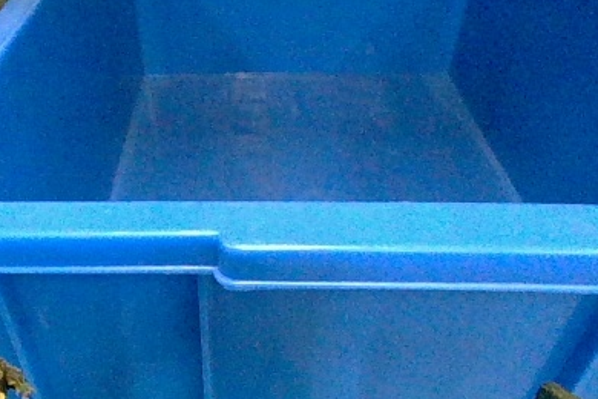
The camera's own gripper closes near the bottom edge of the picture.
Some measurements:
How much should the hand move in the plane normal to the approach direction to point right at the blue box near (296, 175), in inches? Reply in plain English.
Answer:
To center the blue box near (296, 175) on the tool axis, the gripper moves 2.1 in right and 4.8 in down.
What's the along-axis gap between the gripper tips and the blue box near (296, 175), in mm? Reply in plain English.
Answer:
Projected onto the approach axis, the distance from the fingertips to the blue box near (296, 175) comes to 390 mm.
